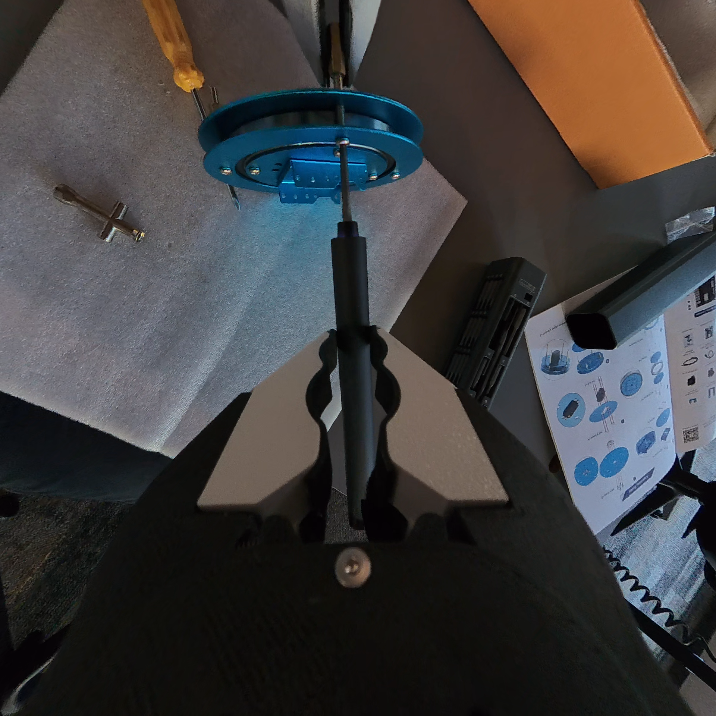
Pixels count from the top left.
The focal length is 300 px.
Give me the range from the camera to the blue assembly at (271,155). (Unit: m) Maybe 0.138 metres.
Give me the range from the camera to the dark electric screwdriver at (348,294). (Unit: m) Maybe 0.140 metres.
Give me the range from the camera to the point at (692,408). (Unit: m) Maybe 0.411 metres.
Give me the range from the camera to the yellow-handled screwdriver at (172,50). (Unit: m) Maybe 0.180 metres.
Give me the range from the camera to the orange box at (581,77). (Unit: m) Maybe 0.245 metres.
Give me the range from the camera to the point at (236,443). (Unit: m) Maybe 0.077 metres.
